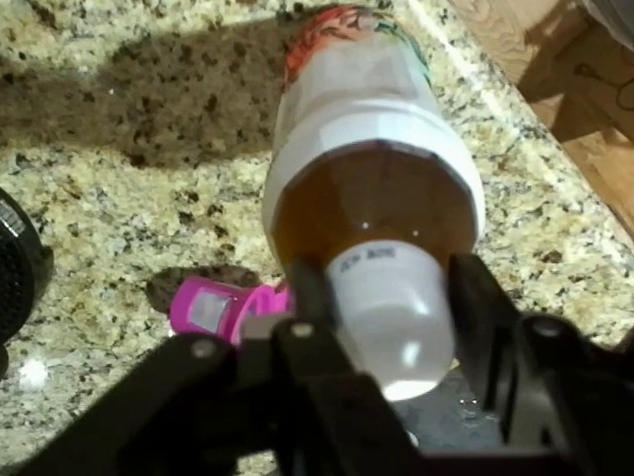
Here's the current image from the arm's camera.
Pick the nearer of point <55, 380> and the beige-and-black speckled table at <115, 218>.
The beige-and-black speckled table at <115, 218>

Which is at less depth: point <191, 96> or the bottle at <378, 190>?
The bottle at <378, 190>

Which is nearest the camera out of point <585, 344> and point <522, 100>?
Point <585, 344>

Identify the one closer to the camera: point <420, 439> or point <6, 105>.
Point <6, 105>

From the viewpoint of this shot, is point <333, 38> under 12 centimeters away? Answer yes or no.
No

